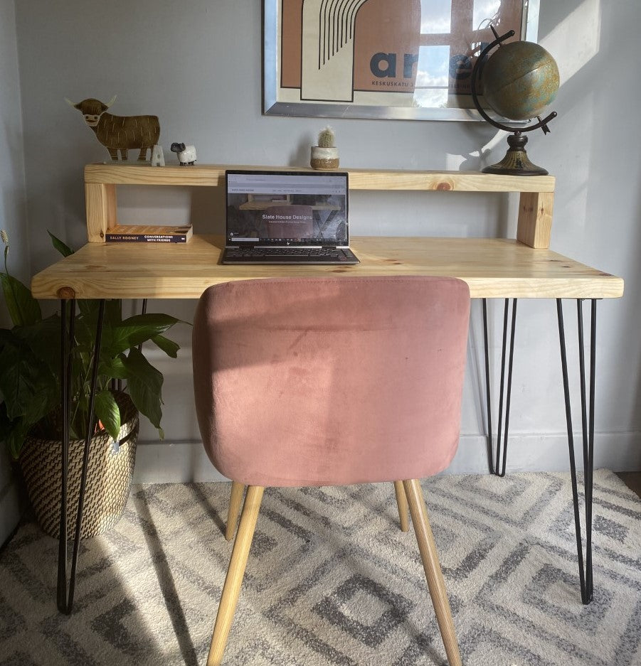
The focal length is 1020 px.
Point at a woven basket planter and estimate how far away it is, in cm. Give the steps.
Location: (99, 477)
Opposite edges: (36, 517), (137, 430)
Apparent span = √((137 - 36)² + (517 - 430)²) = 133 px
Real span ≈ 33.5 cm
Distance = focal length · real span / apparent span = 1020 · 33.5 / 133 = 256.9 cm
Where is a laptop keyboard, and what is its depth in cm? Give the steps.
Location: (289, 254)
Opposite edges: (224, 254), (355, 256)
Apparent span = √((355 - 224)² + (256 - 254)²) = 131 px
Real span ≈ 30.9 cm
Distance = focal length · real span / apparent span = 1020 · 30.9 / 131 = 240.6 cm
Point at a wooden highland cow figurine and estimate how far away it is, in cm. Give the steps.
Location: (119, 129)
Opposite edges: (65, 99), (153, 145)
Apparent span = √((153 - 65)² + (145 - 99)²) = 99 px
Real span ≈ 24.4 cm
Distance = focal length · real span / apparent span = 1020 · 24.4 / 99 = 251.4 cm
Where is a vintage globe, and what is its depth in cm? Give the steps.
Location: (520, 80)
Opposite edges: (501, 115), (539, 45)
Apparent span = √((539 - 501)² + (115 - 45)²) = 80 px
Real span ≈ 19.8 cm
Distance = focal length · real span / apparent span = 1020 · 19.8 / 80 = 252.4 cm
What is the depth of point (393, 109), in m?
2.689
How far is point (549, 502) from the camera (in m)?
2.834
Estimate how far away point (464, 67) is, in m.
2.667
